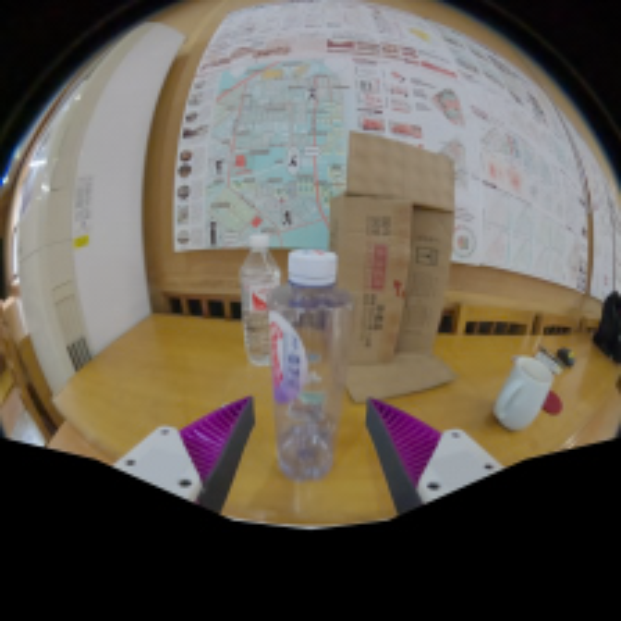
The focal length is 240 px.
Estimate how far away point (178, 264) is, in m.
0.63
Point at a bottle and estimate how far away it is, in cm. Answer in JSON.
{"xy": [309, 317], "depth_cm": 14.9}
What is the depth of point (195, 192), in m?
0.54
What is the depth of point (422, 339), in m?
0.47
